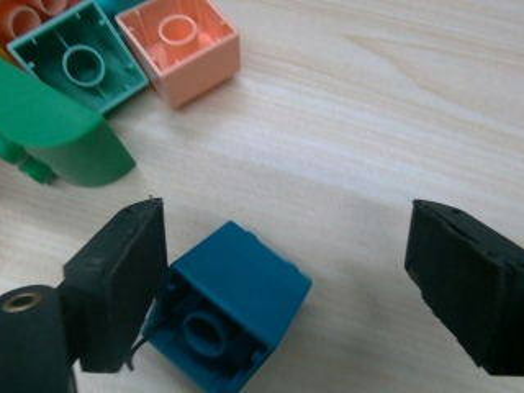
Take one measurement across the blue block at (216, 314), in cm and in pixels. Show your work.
Physical size ≈ 4.1 cm
Endpoints: (175, 362), (271, 252)
Apparent size = sqrt((271 - 175)^2 + (362 - 252)^2) = 146 px
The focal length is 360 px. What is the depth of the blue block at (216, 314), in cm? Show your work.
Depth = focal length * physical size / apparent size = 360 * 4.1 / 146 = 10.1 cm
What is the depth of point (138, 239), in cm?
7.4
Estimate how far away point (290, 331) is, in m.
0.11
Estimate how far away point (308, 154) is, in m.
0.13
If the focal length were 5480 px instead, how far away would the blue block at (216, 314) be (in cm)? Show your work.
Depth = focal length * physical size / apparent size = 5480 * 4.1 / 146 = 153.9 cm
